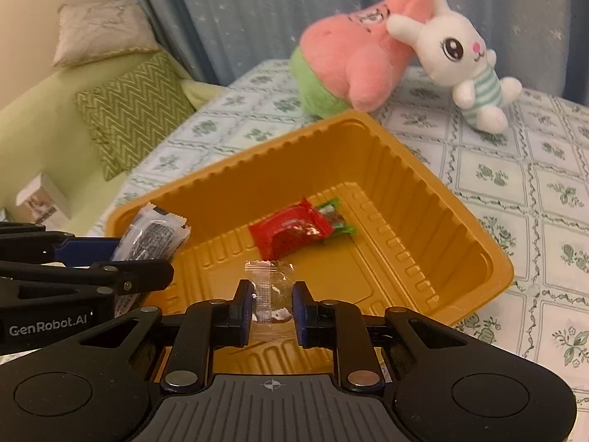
Want the white bunny plush closer to the image centre? Push it from which side, left or right?

right

In normalised coordinates running from -1 at the right edge to +1 at the left edge, is the white bunny plush's horizontal coordinate positive or negative?

negative

